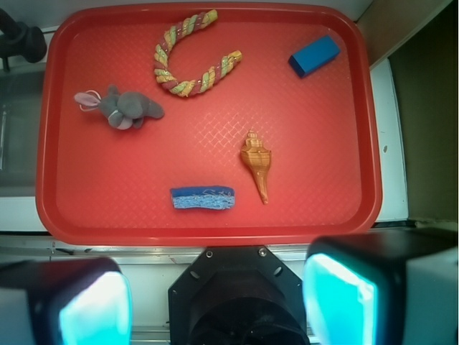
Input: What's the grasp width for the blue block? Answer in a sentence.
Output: The span of the blue block from edge to edge is 32 mm.
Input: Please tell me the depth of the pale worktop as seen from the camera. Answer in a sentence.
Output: The pale worktop appears at a camera distance of 304 mm.
